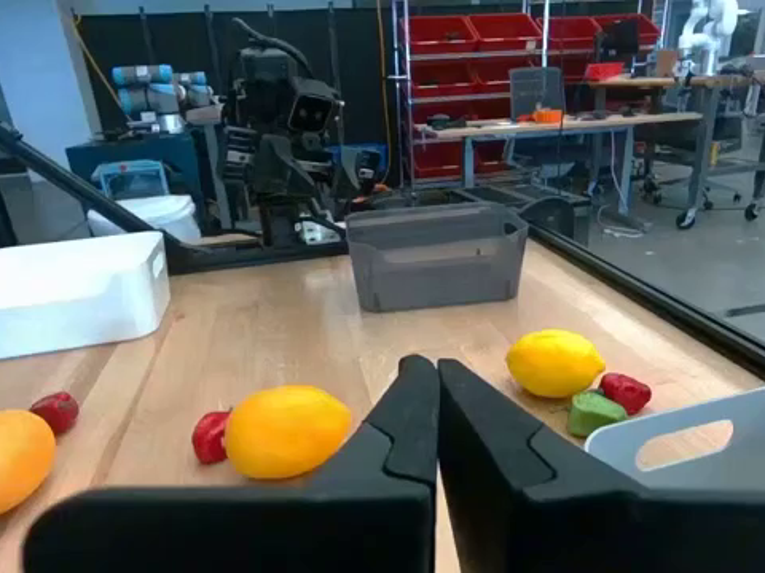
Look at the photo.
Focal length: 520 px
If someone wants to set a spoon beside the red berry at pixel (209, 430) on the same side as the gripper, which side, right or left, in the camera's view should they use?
right

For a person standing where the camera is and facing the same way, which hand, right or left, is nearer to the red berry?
left

